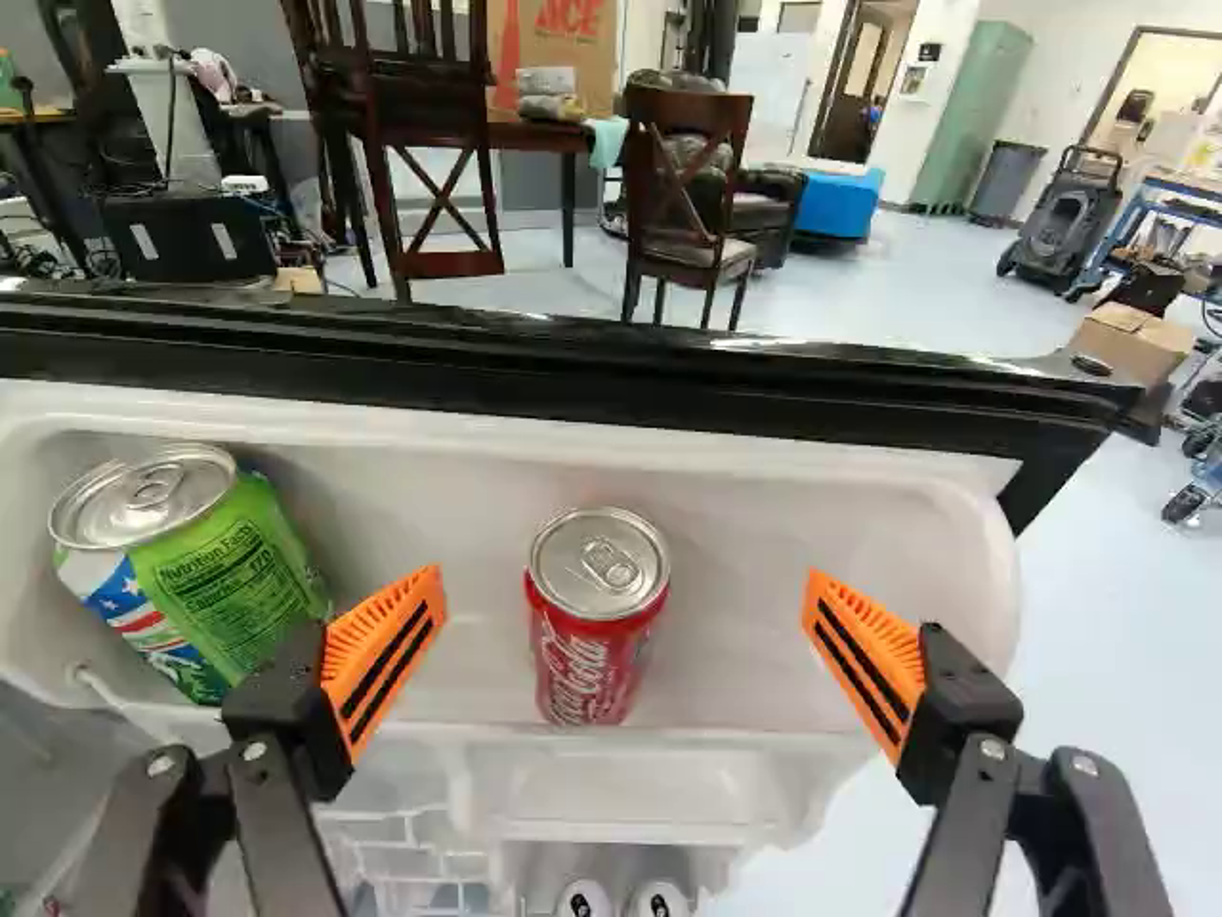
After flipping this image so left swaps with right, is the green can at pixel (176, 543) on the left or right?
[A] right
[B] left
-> [A]
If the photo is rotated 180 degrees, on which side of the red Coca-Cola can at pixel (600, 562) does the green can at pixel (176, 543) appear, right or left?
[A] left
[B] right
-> [B]
